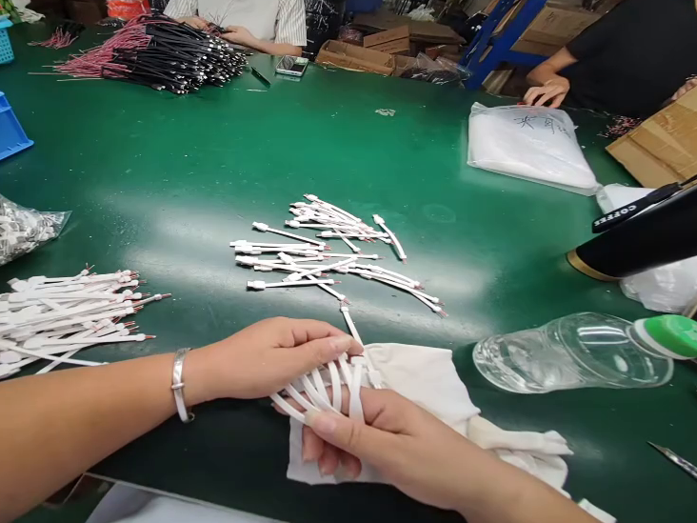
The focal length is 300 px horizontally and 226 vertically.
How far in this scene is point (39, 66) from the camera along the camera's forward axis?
479 millimetres

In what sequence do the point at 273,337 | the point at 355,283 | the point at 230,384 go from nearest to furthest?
the point at 230,384 → the point at 273,337 → the point at 355,283

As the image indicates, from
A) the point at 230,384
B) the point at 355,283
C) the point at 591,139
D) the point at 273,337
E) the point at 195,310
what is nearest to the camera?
the point at 230,384

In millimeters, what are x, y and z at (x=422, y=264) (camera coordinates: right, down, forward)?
(90, 3, 427)

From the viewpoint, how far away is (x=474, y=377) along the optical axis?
36.5 cm

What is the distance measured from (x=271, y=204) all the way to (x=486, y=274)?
1.017ft

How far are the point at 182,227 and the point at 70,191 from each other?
0.179 meters

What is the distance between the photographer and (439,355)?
0.341m

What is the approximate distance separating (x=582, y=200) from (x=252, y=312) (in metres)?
0.675

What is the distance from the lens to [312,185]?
0.465 meters

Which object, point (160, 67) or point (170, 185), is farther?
point (160, 67)

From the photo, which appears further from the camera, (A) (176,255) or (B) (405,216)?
(B) (405,216)

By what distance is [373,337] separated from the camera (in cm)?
33.3

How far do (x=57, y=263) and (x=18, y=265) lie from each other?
0.140ft

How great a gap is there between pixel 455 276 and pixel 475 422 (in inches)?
7.81

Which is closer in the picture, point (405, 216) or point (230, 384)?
point (230, 384)

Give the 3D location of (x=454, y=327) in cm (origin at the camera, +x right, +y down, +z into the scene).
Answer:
(10.7, 9.1, 37.4)

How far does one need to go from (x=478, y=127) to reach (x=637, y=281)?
490mm

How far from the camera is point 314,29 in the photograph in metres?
1.828

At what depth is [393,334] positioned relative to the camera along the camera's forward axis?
344mm

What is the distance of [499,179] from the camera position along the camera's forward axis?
647mm

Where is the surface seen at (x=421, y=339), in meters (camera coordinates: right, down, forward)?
(0.069, 0.104, 0.350)

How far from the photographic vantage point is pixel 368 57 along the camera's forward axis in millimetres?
1719
